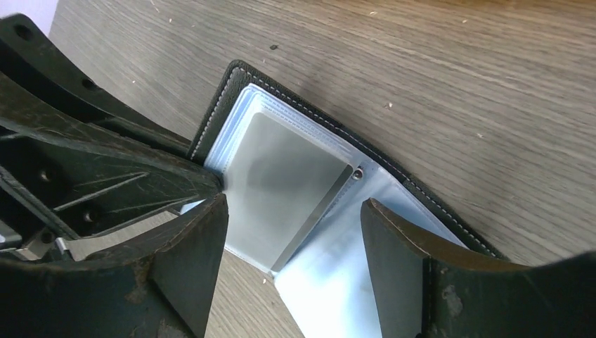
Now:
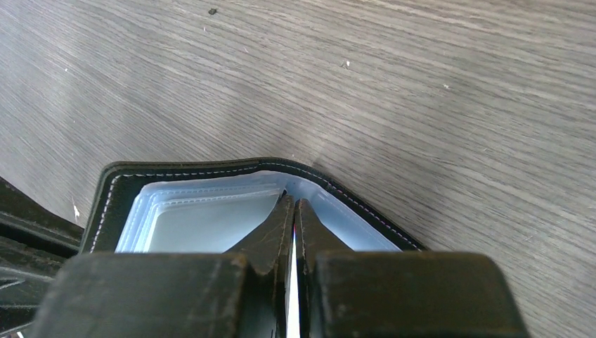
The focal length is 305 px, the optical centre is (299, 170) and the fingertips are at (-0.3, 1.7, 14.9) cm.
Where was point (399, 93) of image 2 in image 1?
[435, 136]
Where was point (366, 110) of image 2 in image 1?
[402, 148]
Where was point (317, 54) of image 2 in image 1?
[363, 94]
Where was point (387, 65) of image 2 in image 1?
[426, 111]
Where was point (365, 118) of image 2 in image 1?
[401, 155]
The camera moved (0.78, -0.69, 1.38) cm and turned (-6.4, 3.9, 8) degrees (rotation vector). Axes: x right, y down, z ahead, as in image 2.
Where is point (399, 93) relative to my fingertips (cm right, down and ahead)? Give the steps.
Same point in image 1: (435, 136)
Lens distortion: small
Corrected for the turn = (435, 136) rotated by (6.4, -3.9, -8) degrees = (405, 85)
Parallax in y = 85 - 93 = -8 px, too small to triangulate
Depth by eye ~ 13.2 cm
Right of the camera = (x - centre x) * depth / focal length = (399 - 299) * 13.2 / 305 = 4.3 cm
Down from the camera = (y - centre y) * depth / focal length = (93 - 170) * 13.2 / 305 = -3.3 cm
From the fingertips = (right, down, depth) - fingertips = (4.3, -3.3, 13.2) - (-0.3, 1.7, 14.9) = (4.6, -5.0, -1.7) cm
If I closed now, would that point be between the fingertips? no
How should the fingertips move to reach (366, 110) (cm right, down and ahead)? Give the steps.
Same point in image 1: (402, 148)
Lens distortion: small
Corrected for the turn = (402, 148) rotated by (6.4, -3.9, -8) degrees = (375, 101)
Parallax in x = 375 - 366 = 9 px, too small to triangulate
Depth by eye ~ 14.0 cm
Right of the camera = (x - centre x) * depth / focal length = (366 - 299) * 14.0 / 305 = 3.1 cm
Down from the camera = (y - centre y) * depth / focal length = (110 - 170) * 14.0 / 305 = -2.8 cm
From the fingertips = (right, down, depth) - fingertips = (3.1, -2.8, 14.0) - (-0.3, 1.7, 14.9) = (3.4, -4.5, -0.9) cm
If I closed now, would that point be between the fingertips? no
